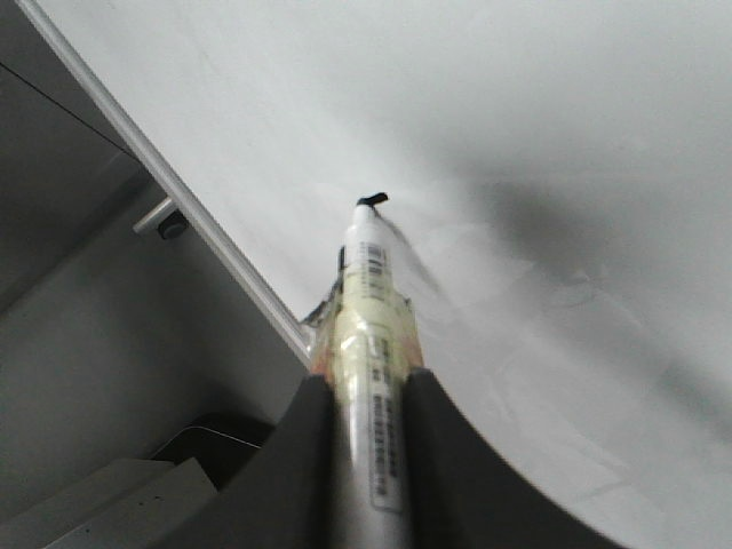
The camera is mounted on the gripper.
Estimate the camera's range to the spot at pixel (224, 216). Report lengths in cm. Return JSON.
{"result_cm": 28}
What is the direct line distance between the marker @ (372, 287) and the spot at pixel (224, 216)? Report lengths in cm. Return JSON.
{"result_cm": 16}
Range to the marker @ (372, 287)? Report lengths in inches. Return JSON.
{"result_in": 5}
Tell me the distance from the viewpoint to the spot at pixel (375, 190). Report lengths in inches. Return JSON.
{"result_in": 7}
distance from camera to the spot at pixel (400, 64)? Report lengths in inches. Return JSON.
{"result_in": 5}
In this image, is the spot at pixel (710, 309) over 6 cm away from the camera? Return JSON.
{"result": true}
